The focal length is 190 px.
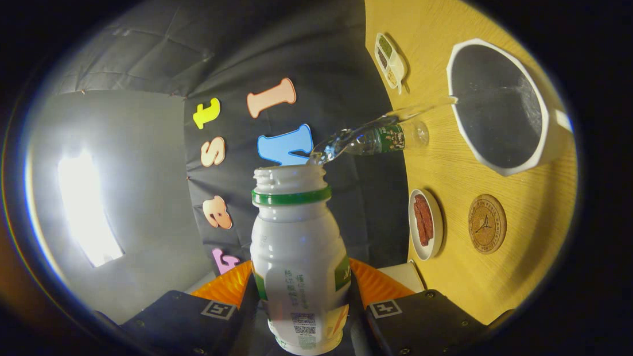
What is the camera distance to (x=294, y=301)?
0.263ft

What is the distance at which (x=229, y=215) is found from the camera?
3.259ft

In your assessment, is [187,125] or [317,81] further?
[187,125]

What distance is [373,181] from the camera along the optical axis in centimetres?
74.1

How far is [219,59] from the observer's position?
81.8 cm

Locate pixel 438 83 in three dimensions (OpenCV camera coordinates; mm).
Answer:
(182, -160, 199)

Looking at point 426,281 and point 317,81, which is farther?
point 317,81

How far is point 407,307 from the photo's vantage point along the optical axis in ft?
0.18

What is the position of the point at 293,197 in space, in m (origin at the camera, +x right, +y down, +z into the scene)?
(-0.010, 0.010, 0.083)

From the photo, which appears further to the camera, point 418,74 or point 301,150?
point 301,150

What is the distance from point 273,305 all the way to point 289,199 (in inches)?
2.94

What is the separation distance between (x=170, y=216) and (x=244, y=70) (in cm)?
125.0

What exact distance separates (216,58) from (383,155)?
3.791 ft

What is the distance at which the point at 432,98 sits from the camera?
0.24 m

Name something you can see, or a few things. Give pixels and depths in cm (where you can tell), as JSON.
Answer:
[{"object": "white cup", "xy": [498, 107]}, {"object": "round coaster", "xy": [486, 223]}, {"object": "clear stream", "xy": [346, 136]}, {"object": "white bottle", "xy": [298, 256], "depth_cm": 8.0}, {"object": "red-filled dish", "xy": [425, 223], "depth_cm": 33.6}, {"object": "table", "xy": [507, 239]}]

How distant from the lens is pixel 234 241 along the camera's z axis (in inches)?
39.29

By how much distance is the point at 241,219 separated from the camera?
966 mm

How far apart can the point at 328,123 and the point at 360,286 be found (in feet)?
2.60
